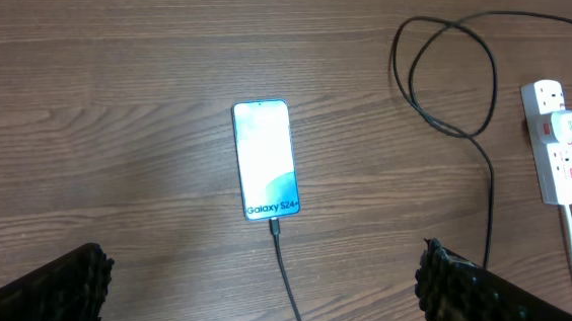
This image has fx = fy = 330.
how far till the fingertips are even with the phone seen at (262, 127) Something like 13 in.
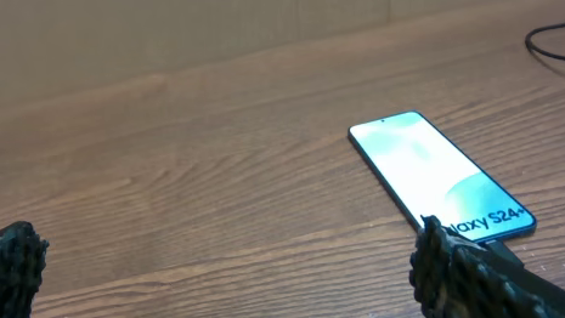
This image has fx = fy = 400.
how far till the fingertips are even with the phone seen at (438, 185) Something like 7 in.
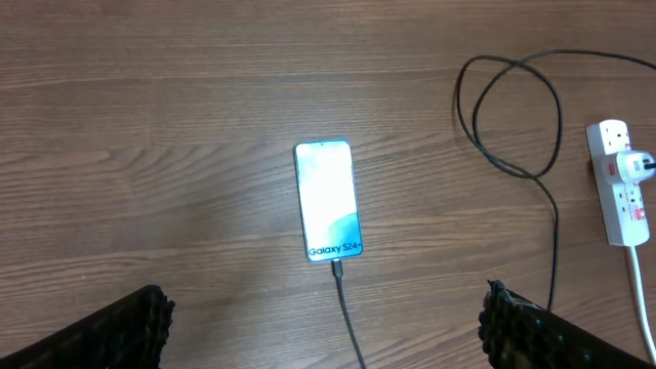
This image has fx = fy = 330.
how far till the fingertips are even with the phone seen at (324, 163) Something like 14 in.
